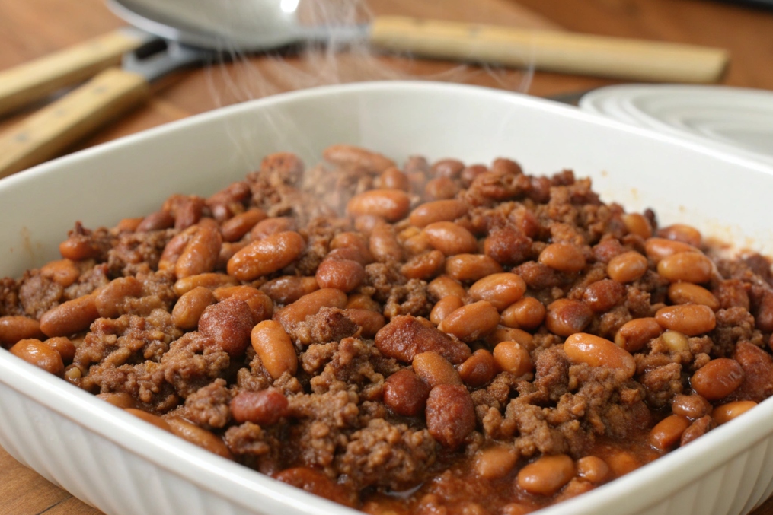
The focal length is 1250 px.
The cooked bean at (416, 341) vs the light wood handle at (553, 49): which is larger in real life? The light wood handle.
Which is the closer of the two, the shiny bean skin at (266, 255) or the light wood handle at (553, 49)? Closer: the shiny bean skin
Can you estimate how long the shiny bean skin at (266, 255) is? Looks like 1.7 cm.
